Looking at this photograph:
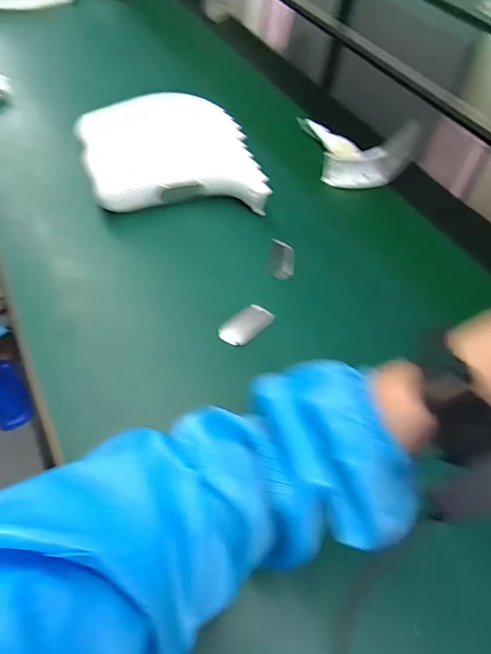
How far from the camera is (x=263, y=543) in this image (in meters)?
0.24

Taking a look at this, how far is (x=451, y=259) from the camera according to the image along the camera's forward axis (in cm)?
62.4

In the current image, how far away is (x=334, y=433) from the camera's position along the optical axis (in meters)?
0.22

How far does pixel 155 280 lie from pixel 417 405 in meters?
0.44

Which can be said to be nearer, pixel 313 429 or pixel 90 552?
pixel 90 552

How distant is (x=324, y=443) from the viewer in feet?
0.73

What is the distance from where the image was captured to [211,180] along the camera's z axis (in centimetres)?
55.0

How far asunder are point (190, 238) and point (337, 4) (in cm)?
141.1

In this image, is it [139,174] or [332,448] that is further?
[139,174]

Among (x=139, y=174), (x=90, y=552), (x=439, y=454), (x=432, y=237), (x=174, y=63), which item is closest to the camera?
(x=90, y=552)

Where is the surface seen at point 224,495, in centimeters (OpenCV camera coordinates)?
(-1.2, 9.3, 24.1)

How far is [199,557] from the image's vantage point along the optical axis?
22.9 cm

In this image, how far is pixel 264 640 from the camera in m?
0.31

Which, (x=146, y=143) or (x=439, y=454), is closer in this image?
(x=439, y=454)

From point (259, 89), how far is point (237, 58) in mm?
142

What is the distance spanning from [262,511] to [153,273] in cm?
41.7

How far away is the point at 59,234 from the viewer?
1.788 feet

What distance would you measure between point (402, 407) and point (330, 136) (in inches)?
22.36

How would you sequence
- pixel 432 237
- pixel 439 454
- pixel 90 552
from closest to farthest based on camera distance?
pixel 90 552 < pixel 439 454 < pixel 432 237

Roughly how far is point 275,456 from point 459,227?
773 millimetres

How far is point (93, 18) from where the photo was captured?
37.11 inches

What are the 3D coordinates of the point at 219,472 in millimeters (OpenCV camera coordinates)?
(-15, 82, 247)

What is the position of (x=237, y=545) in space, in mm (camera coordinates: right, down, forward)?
(-4, 122, 244)
